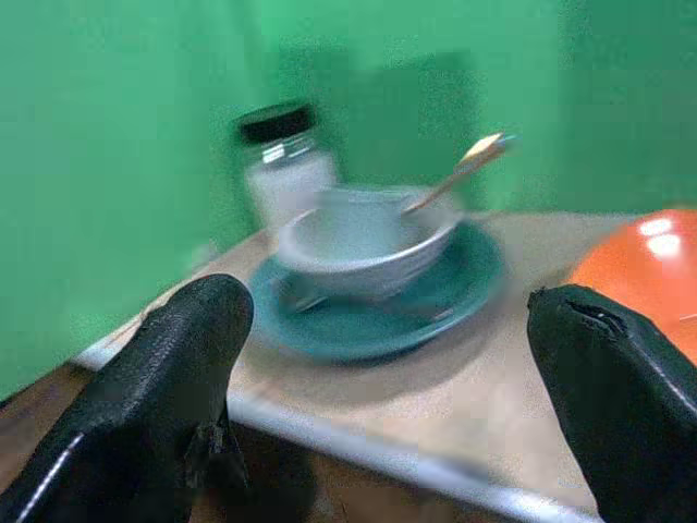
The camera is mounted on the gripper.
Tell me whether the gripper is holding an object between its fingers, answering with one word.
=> No
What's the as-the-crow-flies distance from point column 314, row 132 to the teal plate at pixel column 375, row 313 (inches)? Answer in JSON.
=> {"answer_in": 10.0}
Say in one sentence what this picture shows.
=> A blurry view past two black gripper fingers shows a pale bowl on a teal plate, with a dark-lidded jar behind it and a shiny orange object to the right.
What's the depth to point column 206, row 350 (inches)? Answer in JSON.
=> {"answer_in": 3.0}
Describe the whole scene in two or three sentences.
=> A light-coloured tabletop stands in front of a green backdrop, with two black gripper fingers reaching in from the lower left and right. On the table, a pale bowl with a utensil sticking out of it rests on a teal plate, and a clear jar with a dark lid stands behind it. A shiny, rounded orange object is partly visible at the right edge, and the image is blurred by motion.
